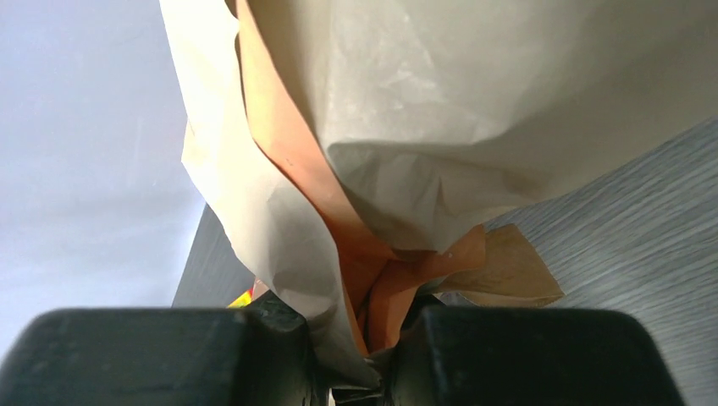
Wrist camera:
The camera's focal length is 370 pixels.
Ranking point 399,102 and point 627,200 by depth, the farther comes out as point 627,200.
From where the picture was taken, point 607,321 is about 1.3 in away.
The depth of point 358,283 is 3.5 in.
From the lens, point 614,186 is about 6.5 in away.
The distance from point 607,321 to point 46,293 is 27.3 in.
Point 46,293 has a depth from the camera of 20.6 in.
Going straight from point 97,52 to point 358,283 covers 12.5 in.
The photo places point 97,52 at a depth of 11.3 in.
